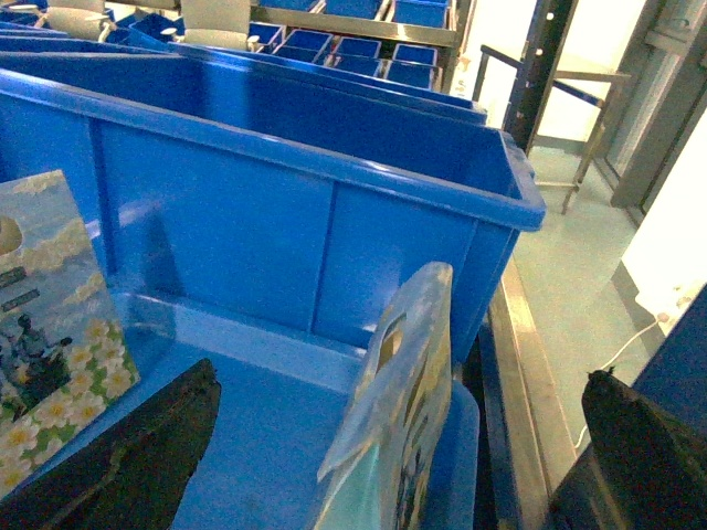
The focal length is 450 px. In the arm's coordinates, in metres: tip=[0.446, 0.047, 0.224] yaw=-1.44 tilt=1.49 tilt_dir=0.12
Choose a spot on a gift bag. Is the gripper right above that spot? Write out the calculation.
Gift bag: at (67, 364)
Spot straight below the gripper: (375, 505)
Error right in the image ≈ -0.179 m
Error up in the image ≈ 0.116 m
Image right, in the arm's axes = (cos(yaw), sin(yaw)) = (cos(-1.44), sin(-1.44)) = (0.130, -0.991)
Image up, in the arm's axes = (-sin(yaw), cos(yaw)) = (0.991, 0.130)
Move = error right × image right + error up × image up = -0.179 × (0.130, -0.991) + 0.116 × (0.991, 0.130) = (0.092, 0.192) m
New position = tip + move = (0.446, 0.047) + (0.092, 0.192) = (0.538, 0.239) m
Length of the move = √(0.092² + 0.192²) = 0.213 m
Lined up (within 0.02 m)? 0.213 ≥ 0.02, so no
